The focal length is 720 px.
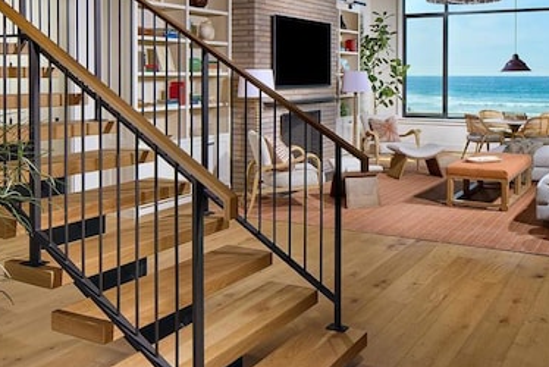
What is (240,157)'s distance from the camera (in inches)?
319

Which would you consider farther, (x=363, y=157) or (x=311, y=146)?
(x=311, y=146)

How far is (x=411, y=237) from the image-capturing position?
5945 mm

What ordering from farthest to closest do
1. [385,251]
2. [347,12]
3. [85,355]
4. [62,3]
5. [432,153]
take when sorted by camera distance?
[347,12]
[432,153]
[62,3]
[385,251]
[85,355]

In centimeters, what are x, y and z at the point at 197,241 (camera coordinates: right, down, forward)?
(-24, 18, 229)

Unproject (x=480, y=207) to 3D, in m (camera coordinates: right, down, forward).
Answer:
(2.09, 0.25, 7.17)

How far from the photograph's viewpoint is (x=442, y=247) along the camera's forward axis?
5605 millimetres

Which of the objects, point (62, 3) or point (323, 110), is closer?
point (62, 3)

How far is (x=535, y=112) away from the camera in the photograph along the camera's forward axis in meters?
24.4

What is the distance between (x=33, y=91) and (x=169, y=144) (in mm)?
754

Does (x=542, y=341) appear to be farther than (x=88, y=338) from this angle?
Yes

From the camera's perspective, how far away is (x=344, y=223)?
6.50 meters

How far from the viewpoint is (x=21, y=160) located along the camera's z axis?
2542 millimetres

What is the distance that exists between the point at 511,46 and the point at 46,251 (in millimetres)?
23466

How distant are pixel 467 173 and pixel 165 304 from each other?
4706mm

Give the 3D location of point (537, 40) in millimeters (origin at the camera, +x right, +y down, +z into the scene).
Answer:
(8984, -4877, 23897)

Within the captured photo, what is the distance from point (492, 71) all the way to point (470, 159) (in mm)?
17956

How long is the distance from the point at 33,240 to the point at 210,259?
884 mm

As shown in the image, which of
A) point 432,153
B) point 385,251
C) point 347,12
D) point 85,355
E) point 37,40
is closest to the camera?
point 37,40

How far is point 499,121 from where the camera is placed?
34.0 feet

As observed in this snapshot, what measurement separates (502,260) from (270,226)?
80.6 inches

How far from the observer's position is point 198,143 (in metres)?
7.73

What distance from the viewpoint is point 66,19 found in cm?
618
